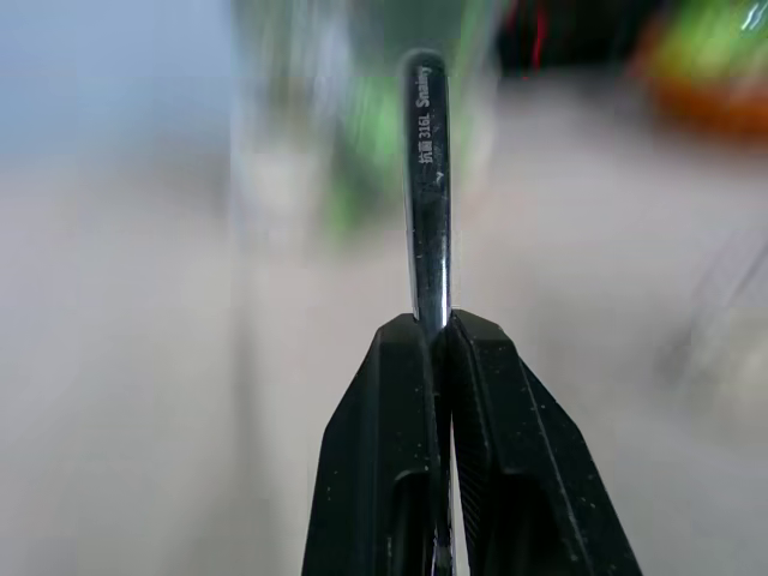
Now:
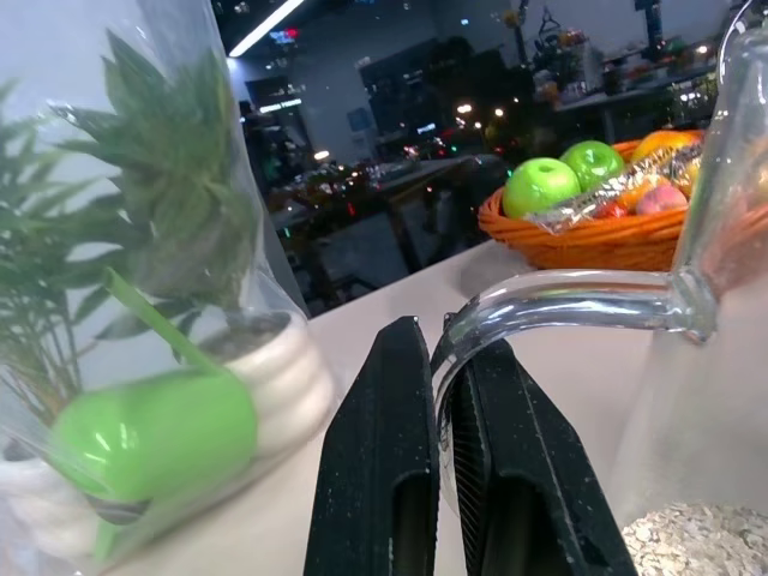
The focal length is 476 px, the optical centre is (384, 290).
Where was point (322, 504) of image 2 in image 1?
on the gripper
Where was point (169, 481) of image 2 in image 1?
hidden
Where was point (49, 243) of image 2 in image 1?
out of view
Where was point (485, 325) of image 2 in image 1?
moved
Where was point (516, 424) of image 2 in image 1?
on the gripper
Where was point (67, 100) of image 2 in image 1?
out of view
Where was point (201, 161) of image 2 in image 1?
out of view
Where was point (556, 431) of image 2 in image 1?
on the gripper
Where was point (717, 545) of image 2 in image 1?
out of view
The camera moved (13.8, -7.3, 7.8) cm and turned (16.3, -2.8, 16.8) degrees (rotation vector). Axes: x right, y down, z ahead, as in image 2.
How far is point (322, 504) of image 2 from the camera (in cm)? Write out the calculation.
In image 1: it moves with the camera, so can't triangulate
Estimated depth ≈ 5.8 cm
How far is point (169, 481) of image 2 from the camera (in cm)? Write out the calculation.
In image 1: hidden, so can't triangulate
Estimated depth ≈ 22.4 cm
